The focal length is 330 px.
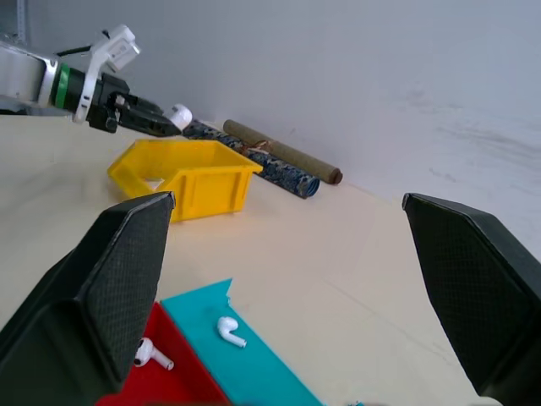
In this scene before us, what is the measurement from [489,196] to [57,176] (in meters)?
0.764

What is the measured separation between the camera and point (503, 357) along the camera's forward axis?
2.43 inches

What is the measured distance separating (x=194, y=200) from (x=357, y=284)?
235 mm

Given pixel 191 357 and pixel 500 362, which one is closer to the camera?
pixel 500 362

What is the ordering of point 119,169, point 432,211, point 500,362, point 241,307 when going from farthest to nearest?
point 119,169 → point 241,307 → point 432,211 → point 500,362

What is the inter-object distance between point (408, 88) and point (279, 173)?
0.344 meters

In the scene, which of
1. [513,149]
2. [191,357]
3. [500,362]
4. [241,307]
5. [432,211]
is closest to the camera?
[500,362]

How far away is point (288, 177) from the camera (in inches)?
26.21

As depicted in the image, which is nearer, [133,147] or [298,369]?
[298,369]

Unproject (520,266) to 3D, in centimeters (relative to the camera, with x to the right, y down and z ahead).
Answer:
(4.6, 1.2, 6.1)

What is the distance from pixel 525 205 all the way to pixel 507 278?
2.373 ft

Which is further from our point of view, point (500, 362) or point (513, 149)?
point (513, 149)

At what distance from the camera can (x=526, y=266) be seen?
2.41 inches

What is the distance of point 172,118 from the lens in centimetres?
43.3

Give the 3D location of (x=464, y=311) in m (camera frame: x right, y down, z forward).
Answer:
(0.042, 0.024, 0.072)

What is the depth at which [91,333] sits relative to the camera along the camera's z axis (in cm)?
5.8

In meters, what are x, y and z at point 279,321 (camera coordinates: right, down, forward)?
(0.012, 0.118, 0.329)

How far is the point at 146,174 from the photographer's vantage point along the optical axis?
502 mm

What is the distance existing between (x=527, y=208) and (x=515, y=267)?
72.4 cm

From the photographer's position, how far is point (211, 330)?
291 mm

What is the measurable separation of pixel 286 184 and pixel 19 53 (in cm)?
45.3

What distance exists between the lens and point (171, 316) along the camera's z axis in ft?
0.885

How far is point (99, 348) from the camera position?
0.060m
